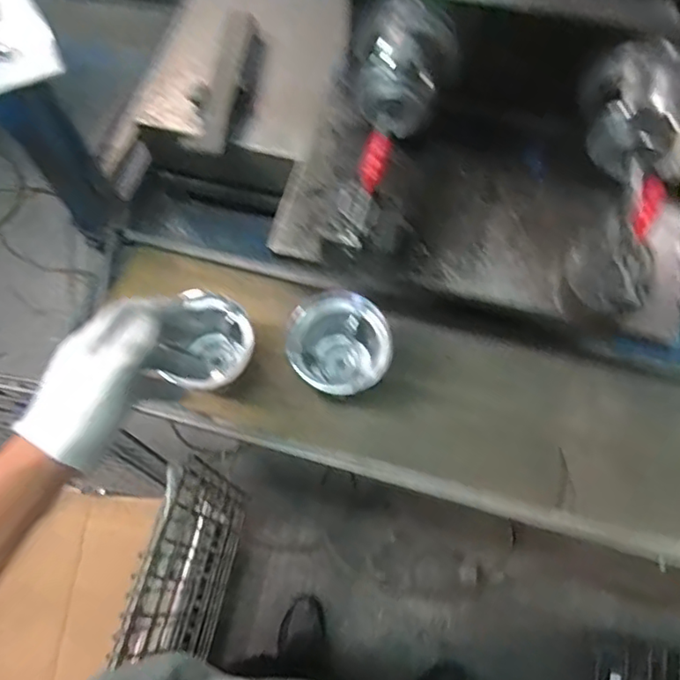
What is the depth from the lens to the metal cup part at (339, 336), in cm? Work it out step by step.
Opposite edges: (285, 343), (393, 343)
Actual size across the line of sight ~ 10.6 cm
Size in the image = 393 - 285 = 108 px
Focal length ~ 590 px
Depth = focal length * actual size / size in the image = 590 * 10.6 / 108 = 57.9 cm
